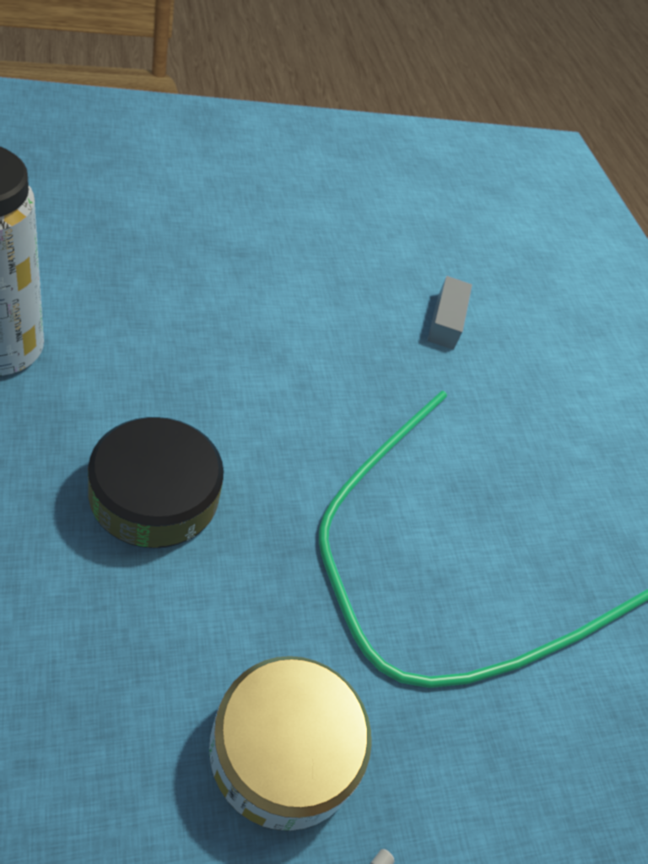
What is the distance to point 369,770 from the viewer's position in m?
0.464

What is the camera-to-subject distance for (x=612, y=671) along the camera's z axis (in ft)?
1.765

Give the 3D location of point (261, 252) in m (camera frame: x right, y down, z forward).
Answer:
(-0.055, -0.159, 0.725)

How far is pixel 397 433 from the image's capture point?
0.618 metres

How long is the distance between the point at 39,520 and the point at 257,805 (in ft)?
0.734

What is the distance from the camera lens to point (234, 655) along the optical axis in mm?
489

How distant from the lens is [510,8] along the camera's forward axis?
339.8cm

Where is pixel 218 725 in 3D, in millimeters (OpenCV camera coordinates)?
(-55, 154, 429)

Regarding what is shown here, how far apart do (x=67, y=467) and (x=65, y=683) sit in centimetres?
14.9

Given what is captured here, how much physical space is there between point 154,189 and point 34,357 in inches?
9.47

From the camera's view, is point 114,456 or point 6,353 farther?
point 6,353

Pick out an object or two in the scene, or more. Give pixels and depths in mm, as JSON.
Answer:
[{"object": "block", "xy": [450, 313], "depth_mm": 694}]

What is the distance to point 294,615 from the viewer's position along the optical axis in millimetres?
514

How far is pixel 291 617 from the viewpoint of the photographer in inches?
20.18

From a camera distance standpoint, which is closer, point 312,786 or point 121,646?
point 312,786

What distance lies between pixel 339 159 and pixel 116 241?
0.270 metres

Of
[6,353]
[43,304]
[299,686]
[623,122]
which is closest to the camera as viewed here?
[299,686]

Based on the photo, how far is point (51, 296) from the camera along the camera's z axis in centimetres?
63.8
